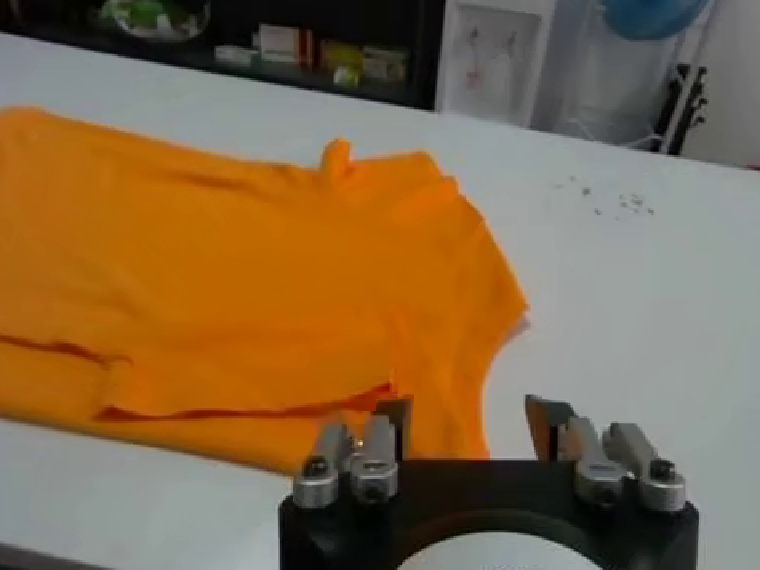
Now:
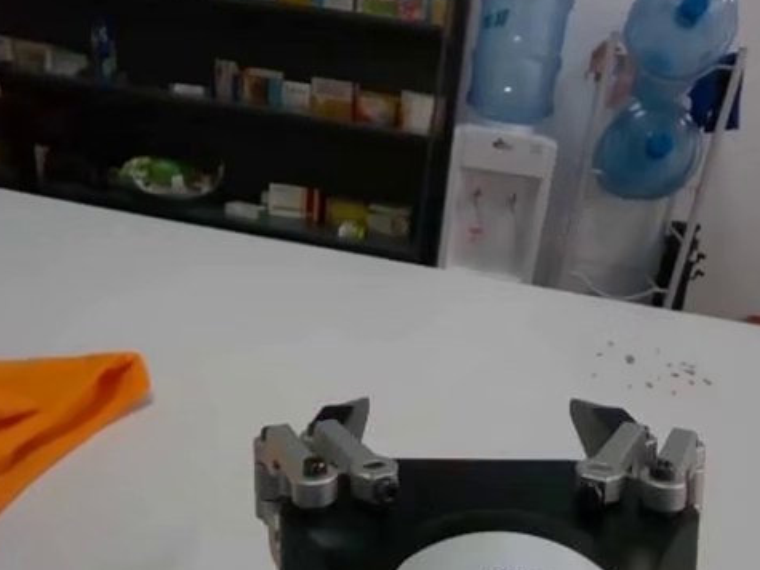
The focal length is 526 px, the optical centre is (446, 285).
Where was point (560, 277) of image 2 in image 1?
[558, 123]
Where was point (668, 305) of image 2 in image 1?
[664, 151]
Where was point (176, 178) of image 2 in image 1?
[161, 18]
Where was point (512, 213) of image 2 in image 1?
[510, 56]
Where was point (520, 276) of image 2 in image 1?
[518, 121]
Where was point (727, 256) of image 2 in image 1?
[730, 103]
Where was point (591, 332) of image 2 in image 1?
[556, 168]
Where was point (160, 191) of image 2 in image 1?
[146, 33]
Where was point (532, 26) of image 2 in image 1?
out of view
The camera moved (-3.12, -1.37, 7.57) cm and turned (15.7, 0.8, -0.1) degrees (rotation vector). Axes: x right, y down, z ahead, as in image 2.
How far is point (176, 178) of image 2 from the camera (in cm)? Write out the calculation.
In image 1: (161, 18)
Lens distortion: small
Corrected for the turn = (161, 18) rotated by (-15.7, -0.8, 0.1) degrees = (178, 179)
Parallax in x = 178 - 176 = 2 px, too small to triangulate
Estimated depth ~ 175.9 cm
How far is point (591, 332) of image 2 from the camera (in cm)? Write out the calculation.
In image 1: (556, 168)
Lens distortion: small
Corrected for the turn = (556, 168) rotated by (-15.7, -0.8, 0.1) degrees = (546, 314)
Parallax in x = 546 - 591 = -45 px
Pixels from centre = 546 - 446 = 100 px
Depth = (focal length * move right - pixels from centre * move ahead) / parallax = (526 * (-3.12) - 100 * 7.57) / (-45) = (-1641.12 - 757) / (-45) = -2398.12 / (-45) = 53.3 cm
